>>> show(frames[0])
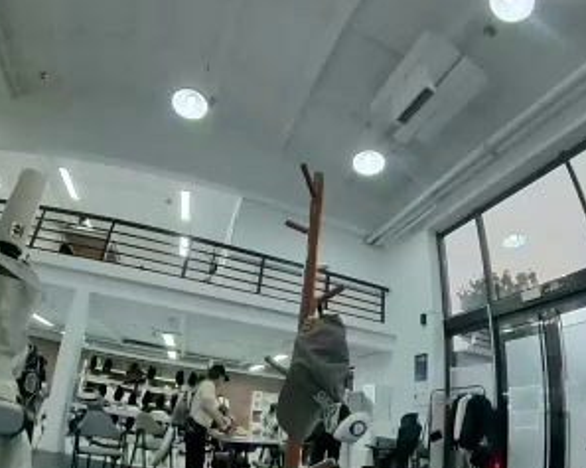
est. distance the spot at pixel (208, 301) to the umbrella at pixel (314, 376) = 13.4 feet
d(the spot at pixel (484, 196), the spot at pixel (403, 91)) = 6.8 feet
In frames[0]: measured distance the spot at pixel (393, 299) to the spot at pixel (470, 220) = 6.5 feet
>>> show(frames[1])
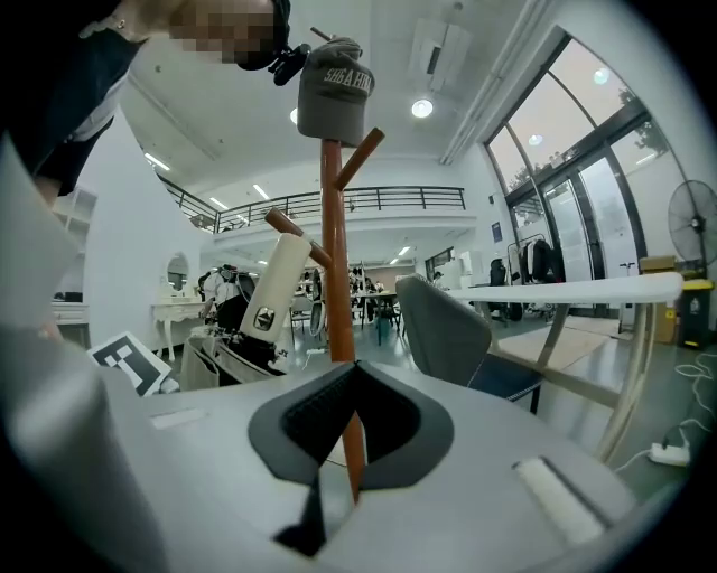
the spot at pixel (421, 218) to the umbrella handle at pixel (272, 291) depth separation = 12.8 feet
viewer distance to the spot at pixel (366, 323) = 12.3 feet
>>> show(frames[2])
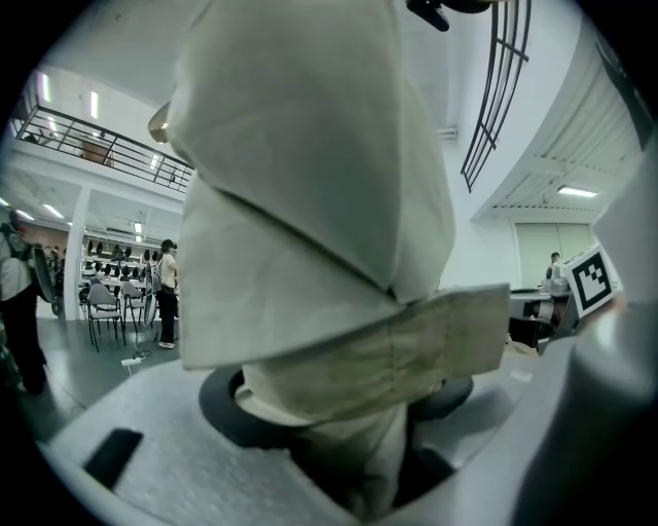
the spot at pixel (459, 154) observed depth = 9.8 feet
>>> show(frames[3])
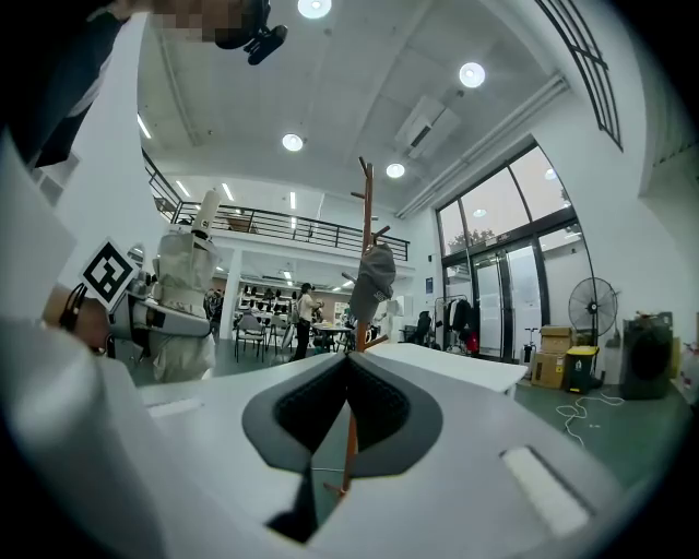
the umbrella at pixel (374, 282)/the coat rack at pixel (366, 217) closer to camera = The umbrella
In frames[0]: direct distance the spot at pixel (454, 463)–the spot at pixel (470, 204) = 13.1 feet
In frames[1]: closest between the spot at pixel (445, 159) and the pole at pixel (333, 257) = The pole at pixel (333, 257)
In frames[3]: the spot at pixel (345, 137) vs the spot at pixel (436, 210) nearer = The spot at pixel (345, 137)
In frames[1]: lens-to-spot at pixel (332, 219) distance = 0.7 feet
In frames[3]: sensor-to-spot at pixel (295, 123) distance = 10.1 feet
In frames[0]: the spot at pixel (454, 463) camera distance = 9.4 feet
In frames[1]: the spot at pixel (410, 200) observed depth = 13.8 feet
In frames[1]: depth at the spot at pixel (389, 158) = 14.2 feet
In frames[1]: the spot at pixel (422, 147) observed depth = 13.0 feet
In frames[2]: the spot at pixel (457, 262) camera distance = 9.6 feet
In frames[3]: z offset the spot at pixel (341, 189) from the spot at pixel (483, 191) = 5.1 feet
